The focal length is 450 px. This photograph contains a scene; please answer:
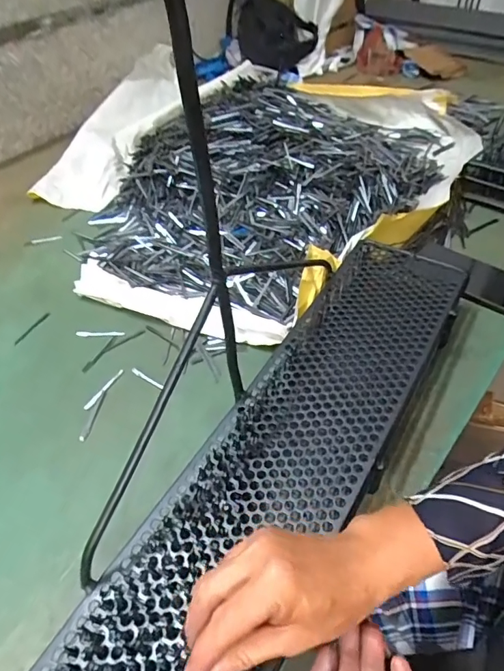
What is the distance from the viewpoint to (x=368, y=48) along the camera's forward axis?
1279 mm

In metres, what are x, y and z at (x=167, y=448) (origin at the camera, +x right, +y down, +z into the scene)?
(-0.093, 0.125, 0.500)

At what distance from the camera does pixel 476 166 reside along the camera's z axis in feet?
2.45

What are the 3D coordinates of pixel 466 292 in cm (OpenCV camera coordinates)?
(29.2, -5.8, 61.6)

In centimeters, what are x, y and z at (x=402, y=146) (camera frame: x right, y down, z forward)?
(31.5, -39.7, 94.5)

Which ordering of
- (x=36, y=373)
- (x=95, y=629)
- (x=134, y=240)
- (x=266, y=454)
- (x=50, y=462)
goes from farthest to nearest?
(x=134, y=240)
(x=36, y=373)
(x=50, y=462)
(x=266, y=454)
(x=95, y=629)

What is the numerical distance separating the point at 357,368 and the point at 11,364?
44.9cm

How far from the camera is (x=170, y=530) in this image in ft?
1.21

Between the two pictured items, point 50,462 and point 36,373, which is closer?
point 50,462

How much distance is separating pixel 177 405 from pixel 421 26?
54.58 inches

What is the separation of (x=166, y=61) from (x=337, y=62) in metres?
0.50

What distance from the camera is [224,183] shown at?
808 mm

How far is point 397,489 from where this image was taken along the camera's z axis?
1.455ft

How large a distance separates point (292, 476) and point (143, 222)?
1.827 ft

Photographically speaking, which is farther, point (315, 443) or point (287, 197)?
point (287, 197)

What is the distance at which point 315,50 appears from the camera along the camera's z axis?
129.2 cm

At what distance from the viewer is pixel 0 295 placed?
69.0cm

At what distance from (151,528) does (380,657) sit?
192mm

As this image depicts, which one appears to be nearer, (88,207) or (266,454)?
(266,454)

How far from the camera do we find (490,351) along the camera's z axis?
0.56 m

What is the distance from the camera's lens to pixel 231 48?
1.34 meters

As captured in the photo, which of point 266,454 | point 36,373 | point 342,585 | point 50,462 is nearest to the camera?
point 342,585

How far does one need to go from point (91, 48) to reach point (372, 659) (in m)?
1.31
